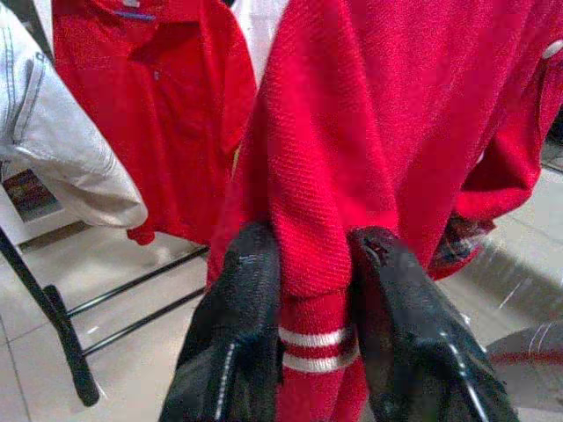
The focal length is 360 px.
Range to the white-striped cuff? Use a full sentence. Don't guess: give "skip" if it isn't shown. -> By my estimate, the white-striped cuff is 82 mm from the camera.
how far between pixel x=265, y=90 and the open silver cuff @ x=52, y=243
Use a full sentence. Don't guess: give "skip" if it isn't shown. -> skip
